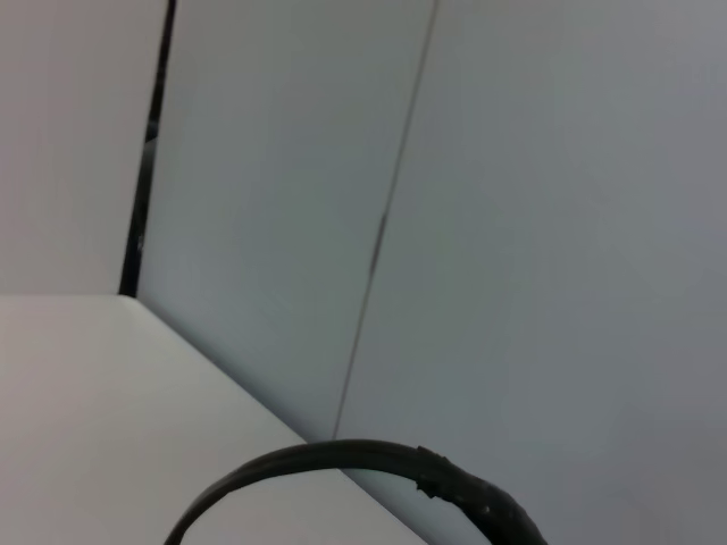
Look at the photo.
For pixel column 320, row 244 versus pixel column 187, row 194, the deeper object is pixel column 187, row 194.
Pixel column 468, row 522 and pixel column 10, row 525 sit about 283 millimeters from each other.
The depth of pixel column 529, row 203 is 415 millimeters.
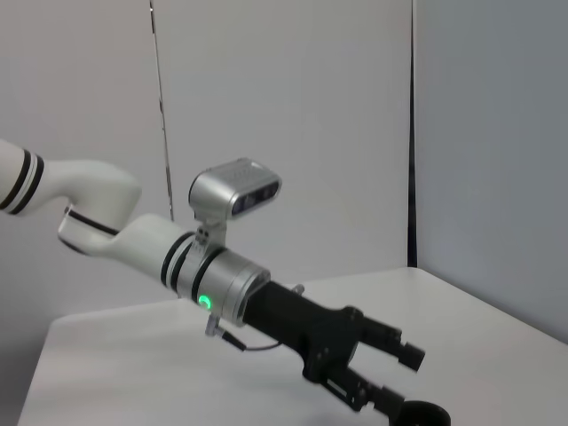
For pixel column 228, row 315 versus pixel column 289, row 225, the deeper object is pixel column 289, row 225.
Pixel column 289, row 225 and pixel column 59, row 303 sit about 365 millimeters from each other.
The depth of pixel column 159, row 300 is 831 millimeters.
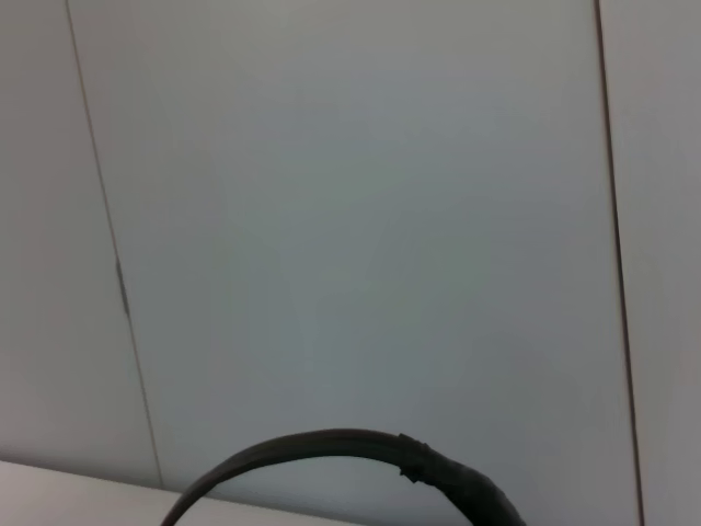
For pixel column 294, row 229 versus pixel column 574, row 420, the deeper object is pixel column 294, row 229.
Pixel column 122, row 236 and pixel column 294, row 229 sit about 172 millimeters from each other.
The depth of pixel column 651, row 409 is 370 millimeters.
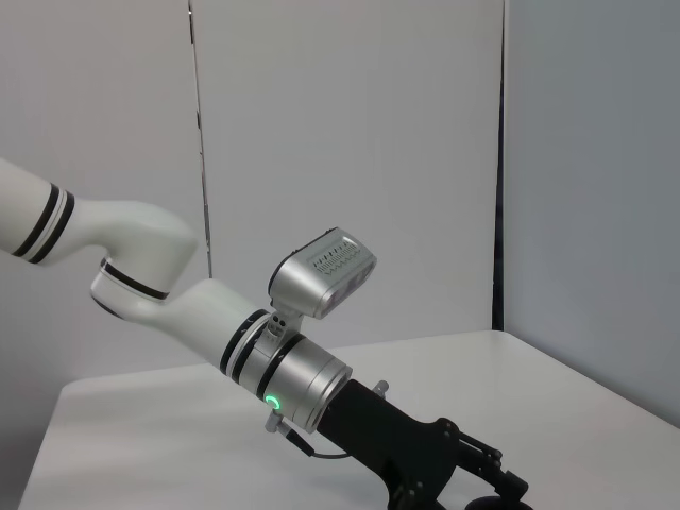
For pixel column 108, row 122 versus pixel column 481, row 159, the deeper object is pixel column 481, row 159.
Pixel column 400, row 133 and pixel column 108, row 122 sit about 361 millimeters from each other.
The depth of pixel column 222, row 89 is 770 millimeters.
